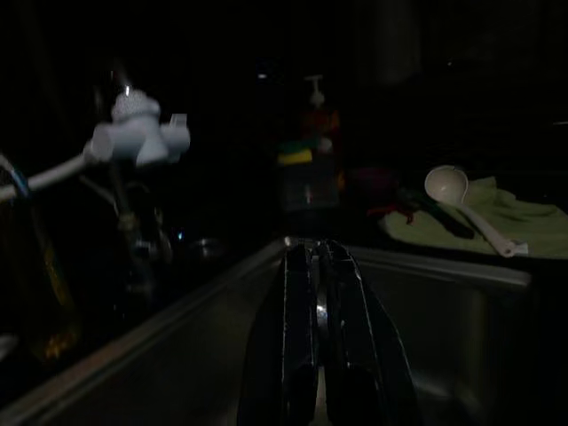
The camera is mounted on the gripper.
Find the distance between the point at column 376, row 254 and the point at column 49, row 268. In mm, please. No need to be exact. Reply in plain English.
The estimated distance from the point at column 49, row 268 to the point at column 376, row 254 is 434 millimeters.
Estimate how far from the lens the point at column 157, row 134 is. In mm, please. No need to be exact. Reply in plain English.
From the viewpoint of this photo, the point at column 157, row 134 is 309 millimeters away.
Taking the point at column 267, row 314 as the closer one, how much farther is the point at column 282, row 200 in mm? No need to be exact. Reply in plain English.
With the point at column 267, row 314 set to zero depth, the point at column 282, row 200 sits at 660 millimeters.
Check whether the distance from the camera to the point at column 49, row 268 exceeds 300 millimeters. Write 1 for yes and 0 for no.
1
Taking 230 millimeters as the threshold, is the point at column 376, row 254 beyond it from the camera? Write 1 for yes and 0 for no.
1
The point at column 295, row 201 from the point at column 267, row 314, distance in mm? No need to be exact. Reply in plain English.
Straight-line distance, the point at column 295, row 201 to the point at column 267, row 314: 661 millimeters.
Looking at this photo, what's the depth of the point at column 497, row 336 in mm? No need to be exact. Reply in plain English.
The point at column 497, row 336 sits 439 millimeters from the camera.
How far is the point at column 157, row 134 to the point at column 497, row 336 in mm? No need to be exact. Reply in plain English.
The distance separating the point at column 157, row 134 and the point at column 497, row 336 is roughly 453 millimeters.
